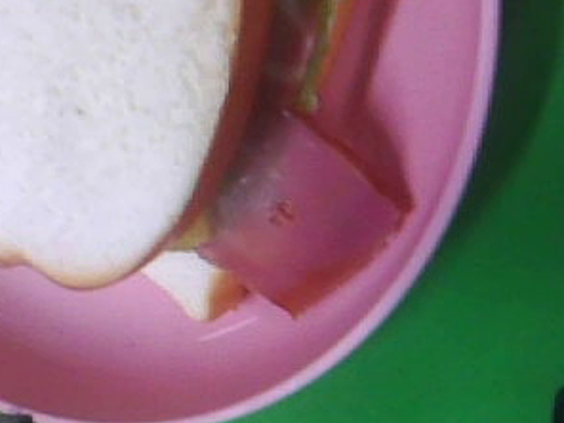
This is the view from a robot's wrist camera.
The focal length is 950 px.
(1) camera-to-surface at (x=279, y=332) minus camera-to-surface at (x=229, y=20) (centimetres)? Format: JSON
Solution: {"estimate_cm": 5.1}
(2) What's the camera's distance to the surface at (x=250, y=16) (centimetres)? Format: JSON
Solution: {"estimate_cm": 18.5}
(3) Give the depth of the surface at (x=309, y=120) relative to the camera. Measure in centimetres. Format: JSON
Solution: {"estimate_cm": 20.9}
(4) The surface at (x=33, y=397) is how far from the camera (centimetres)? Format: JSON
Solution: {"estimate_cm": 25.1}
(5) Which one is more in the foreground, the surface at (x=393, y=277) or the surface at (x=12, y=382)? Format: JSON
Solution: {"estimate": "surface at (x=393, y=277)"}
